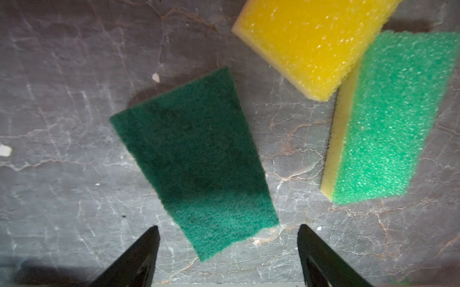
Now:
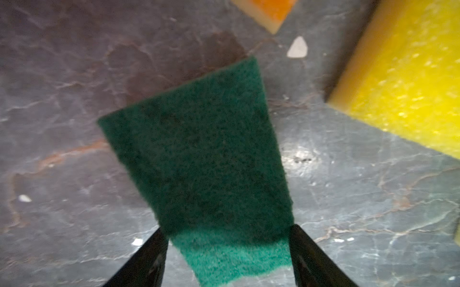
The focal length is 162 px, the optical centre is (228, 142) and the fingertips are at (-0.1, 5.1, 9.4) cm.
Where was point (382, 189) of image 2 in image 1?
[272, 131]
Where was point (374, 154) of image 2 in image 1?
[267, 94]
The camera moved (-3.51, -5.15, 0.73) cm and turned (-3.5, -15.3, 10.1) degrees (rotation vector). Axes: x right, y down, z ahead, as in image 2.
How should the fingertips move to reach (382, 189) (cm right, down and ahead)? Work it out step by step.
In image 1: (272, 131)
Lens distortion: small
Corrected for the turn = (272, 131) rotated by (3.5, 15.3, -10.1) degrees = (320, 106)
Parallax in y = 106 - 189 = -83 px
Pixels from centre = 106 - 142 = -36 px
Depth = (focal length * move down - pixels from centre * move ahead) / parallax = (162 * (-5.15) - (-36) * 0.73) / (-83) = (-834.3 - (-26.28)) / (-83) = -808.02 / (-83) = 9.7 cm
Right of the camera = (x - centre x) * depth / focal length = (382 - 228) * 9.7 / 162 = 9.2 cm
Down from the camera = (y - centre y) * depth / focal length = (189 - 142) * 9.7 / 162 = 2.8 cm
From the fingertips = (right, down, depth) - fingertips = (9.2, 2.8, 9.7) - (-0.1, 5.1, 9.4) = (9.3, -2.3, 0.3) cm
Between the fingers? no
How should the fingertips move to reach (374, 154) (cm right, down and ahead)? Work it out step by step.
In image 1: (267, 94)
Lens distortion: small
Corrected for the turn = (267, 94) rotated by (3.5, 15.3, -10.1) degrees = (307, 66)
Parallax in y = 66 - 154 = -88 px
Pixels from centre = 66 - 142 = -76 px
Depth = (focal length * move down - pixels from centre * move ahead) / parallax = (162 * (-5.15) - (-76) * 0.73) / (-88) = (-834.3 - (-55.48)) / (-88) = -778.82 / (-88) = 8.9 cm
Right of the camera = (x - centre x) * depth / focal length = (374 - 228) * 8.9 / 162 = 8.0 cm
Down from the camera = (y - centre y) * depth / focal length = (154 - 142) * 8.9 / 162 = 0.7 cm
From the fingertips = (right, down, depth) - fingertips = (8.0, 0.7, 8.9) - (-0.1, 5.1, 9.4) = (8.1, -4.4, -0.5) cm
Between the fingers? no
